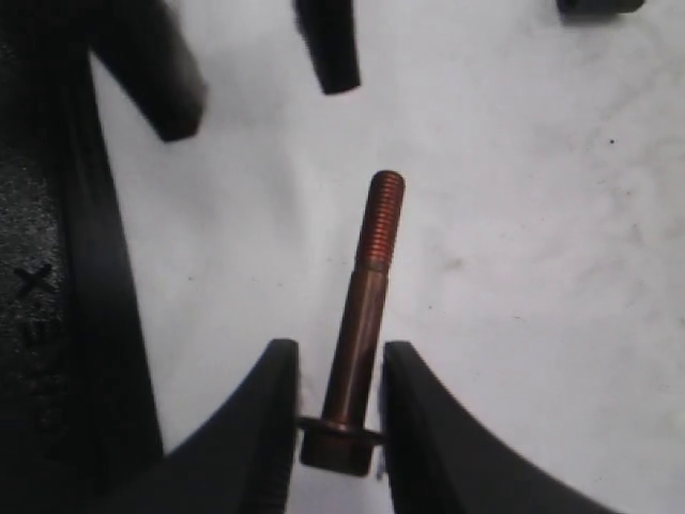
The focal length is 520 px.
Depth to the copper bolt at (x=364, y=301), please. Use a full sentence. The copper bolt at (x=364, y=301) has a depth from the camera of 114 millimetres.
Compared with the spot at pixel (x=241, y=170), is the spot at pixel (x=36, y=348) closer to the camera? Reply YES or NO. YES
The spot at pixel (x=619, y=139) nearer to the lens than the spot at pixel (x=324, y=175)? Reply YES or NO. NO
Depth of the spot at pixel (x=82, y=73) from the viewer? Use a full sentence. The distance from the camera to the spot at pixel (x=82, y=73) is 183 millimetres.
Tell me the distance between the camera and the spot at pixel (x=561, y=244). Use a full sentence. The scene depth at the spot at pixel (x=561, y=244) is 225 millimetres.
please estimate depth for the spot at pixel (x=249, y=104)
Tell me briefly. The depth of the spot at pixel (x=249, y=104) is 198 millimetres.
